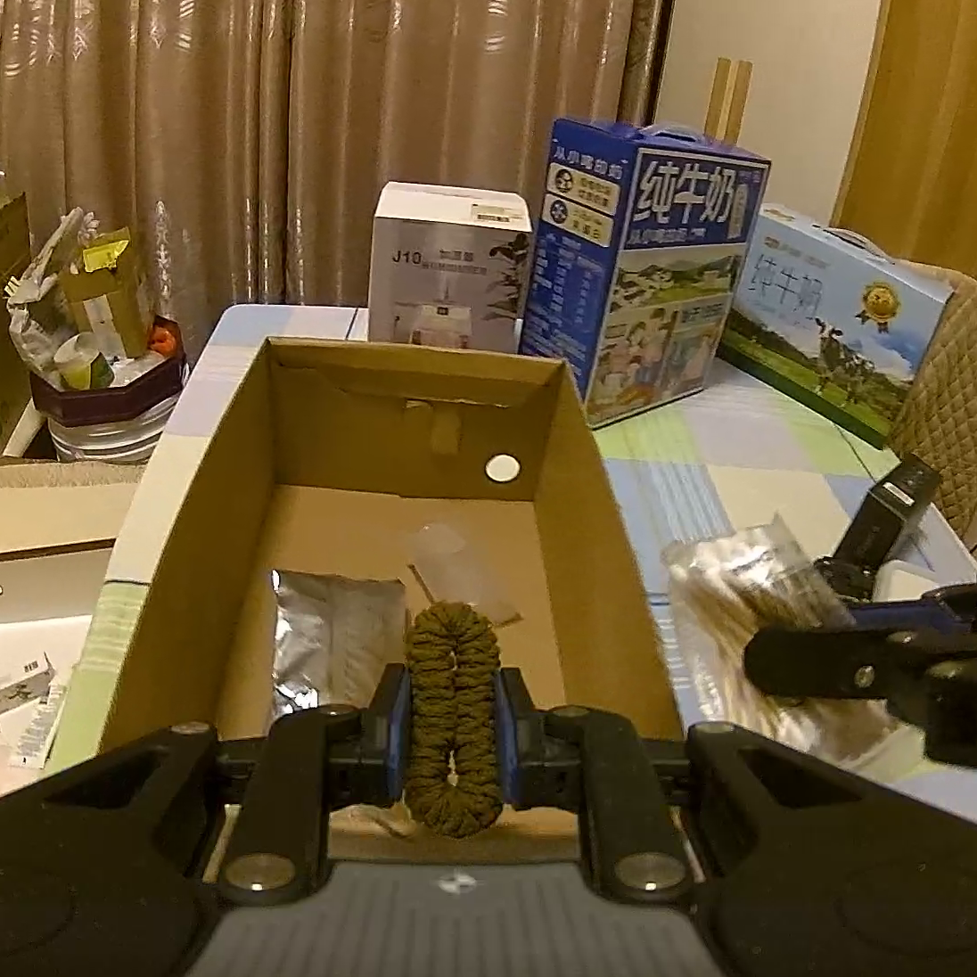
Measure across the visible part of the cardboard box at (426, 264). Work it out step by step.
Physical size ≈ 13.1 cm
Edge pixels: (372, 259), (523, 274)
Size in the image = √((523 - 372)² + (274 - 259)²) = 152 px
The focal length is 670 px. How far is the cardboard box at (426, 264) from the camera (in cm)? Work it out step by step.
Distance = focal length · physical size / size in the image = 670 · 13.1 / 152 = 57.7 cm
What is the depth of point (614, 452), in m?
0.60
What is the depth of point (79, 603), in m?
0.68
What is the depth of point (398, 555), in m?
0.47
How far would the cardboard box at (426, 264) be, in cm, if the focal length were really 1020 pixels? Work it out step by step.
Distance = focal length · physical size / size in the image = 1020 · 13.1 / 152 = 87.9 cm
